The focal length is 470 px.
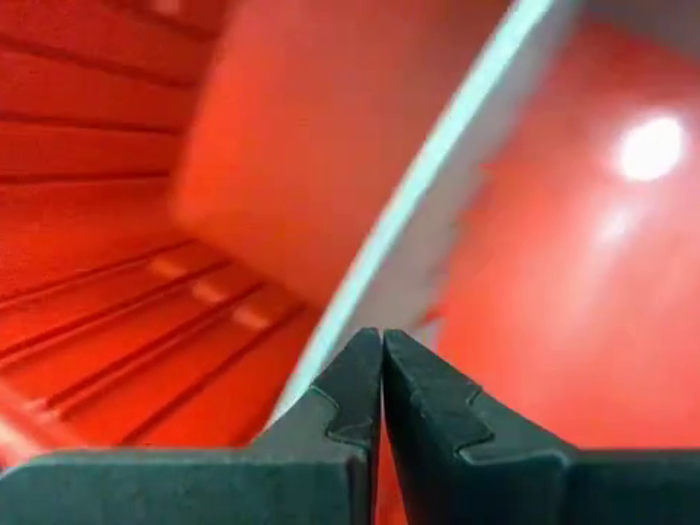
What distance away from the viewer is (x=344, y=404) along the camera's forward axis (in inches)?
2.70

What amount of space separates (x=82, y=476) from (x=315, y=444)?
29 millimetres

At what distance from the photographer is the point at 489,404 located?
69 millimetres

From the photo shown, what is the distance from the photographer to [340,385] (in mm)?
75

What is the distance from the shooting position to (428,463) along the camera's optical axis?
6.8 cm

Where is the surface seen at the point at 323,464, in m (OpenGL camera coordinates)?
(-0.002, -0.015, -0.034)

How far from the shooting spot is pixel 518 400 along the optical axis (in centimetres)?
26.5

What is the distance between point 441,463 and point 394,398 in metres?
0.023

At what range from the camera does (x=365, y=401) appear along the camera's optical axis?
0.070 meters

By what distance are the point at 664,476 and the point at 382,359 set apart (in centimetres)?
5.8

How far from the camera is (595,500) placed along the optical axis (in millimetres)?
36

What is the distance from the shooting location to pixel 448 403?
0.229 ft

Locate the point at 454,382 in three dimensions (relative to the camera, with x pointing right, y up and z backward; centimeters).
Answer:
(1.7, -2.0, -7.7)

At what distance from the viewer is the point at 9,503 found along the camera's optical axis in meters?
0.035

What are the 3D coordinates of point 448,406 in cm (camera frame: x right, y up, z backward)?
(1.4, -2.1, -6.9)

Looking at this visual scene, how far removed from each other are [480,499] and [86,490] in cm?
3.8
